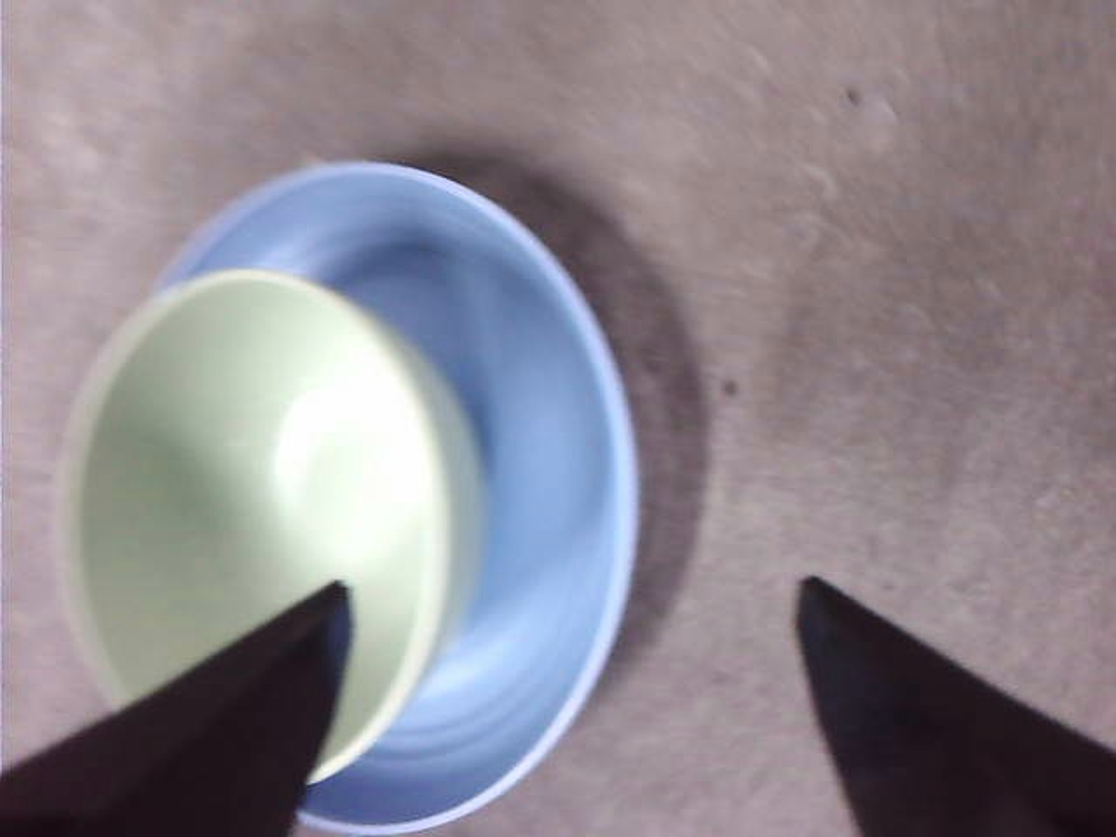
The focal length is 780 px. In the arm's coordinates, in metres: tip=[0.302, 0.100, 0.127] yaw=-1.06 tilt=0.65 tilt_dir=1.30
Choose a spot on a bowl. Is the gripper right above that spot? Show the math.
Bowl: at (244, 471)
Spot straight below the gripper: (750, 552)
Offset right in the image ≈ -0.169 m
Offset up in the image ≈ 0.020 m
Image right, in the arm's axes = (cos(yaw), sin(yaw)) = (cos(-1.06), sin(-1.06)) = (0.489, -0.872)
Image up, in the arm's axes = (-sin(yaw), cos(yaw)) = (0.872, 0.489)
Move = offset right × image right + offset up × image up = -0.169 × (0.489, -0.872) + 0.020 × (0.872, 0.489) = (-0.065, 0.157) m
Goal = tip + move = (0.302, 0.100) + (-0.065, 0.157) = (0.237, 0.257) m
Distance to move = √((-0.065)² + 0.157²) = 0.170 m
Lined up (within 0.02 m)? 0.170 ≥ 0.02, so no
